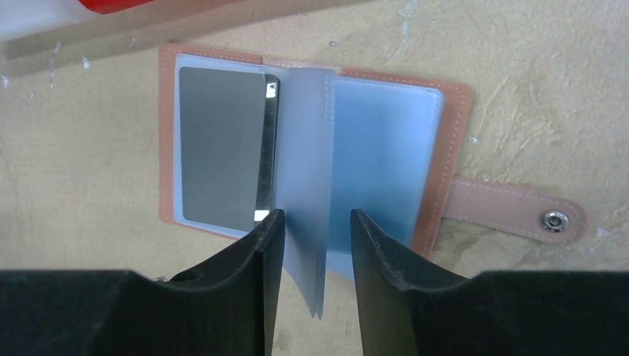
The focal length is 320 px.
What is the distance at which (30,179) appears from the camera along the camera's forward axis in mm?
230

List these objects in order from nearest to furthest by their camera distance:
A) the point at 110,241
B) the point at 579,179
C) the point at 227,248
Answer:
the point at 227,248, the point at 579,179, the point at 110,241

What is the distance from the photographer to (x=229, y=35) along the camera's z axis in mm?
165

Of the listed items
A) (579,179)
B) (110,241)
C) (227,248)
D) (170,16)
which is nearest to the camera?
(227,248)

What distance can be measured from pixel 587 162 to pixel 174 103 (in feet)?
0.674

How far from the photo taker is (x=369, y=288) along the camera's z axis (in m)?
0.093

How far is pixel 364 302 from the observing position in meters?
0.101

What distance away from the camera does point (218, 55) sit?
0.169 meters

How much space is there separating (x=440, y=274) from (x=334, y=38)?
0.120 meters

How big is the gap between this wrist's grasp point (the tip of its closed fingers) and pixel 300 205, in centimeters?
1.1

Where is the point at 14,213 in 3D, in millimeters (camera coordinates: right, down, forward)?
(-234, 23, 244)

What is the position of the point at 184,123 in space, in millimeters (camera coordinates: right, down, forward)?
(-76, -33, 179)

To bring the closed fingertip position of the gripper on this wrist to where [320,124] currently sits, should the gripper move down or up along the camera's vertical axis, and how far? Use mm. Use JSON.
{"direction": "up", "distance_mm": 41}

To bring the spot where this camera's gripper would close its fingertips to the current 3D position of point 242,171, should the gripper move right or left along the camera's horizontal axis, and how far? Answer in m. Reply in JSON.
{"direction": "left", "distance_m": 0.042}

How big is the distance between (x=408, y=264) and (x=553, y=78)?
0.364ft

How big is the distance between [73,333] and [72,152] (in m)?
0.235

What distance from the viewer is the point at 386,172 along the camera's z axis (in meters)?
0.160

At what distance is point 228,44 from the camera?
167 millimetres

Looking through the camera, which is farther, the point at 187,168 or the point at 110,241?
the point at 110,241

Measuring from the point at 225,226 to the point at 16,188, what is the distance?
0.175 m

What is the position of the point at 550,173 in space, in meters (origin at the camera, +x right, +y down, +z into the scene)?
(0.103, -0.005, 0.143)

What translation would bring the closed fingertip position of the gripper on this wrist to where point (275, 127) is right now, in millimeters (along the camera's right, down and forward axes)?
(-22, -44, 17)

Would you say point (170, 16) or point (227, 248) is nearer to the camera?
point (227, 248)

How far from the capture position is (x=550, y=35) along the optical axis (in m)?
0.130

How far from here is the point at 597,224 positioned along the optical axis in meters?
0.143

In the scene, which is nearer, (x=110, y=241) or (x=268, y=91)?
(x=268, y=91)

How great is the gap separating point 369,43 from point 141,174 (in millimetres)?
158
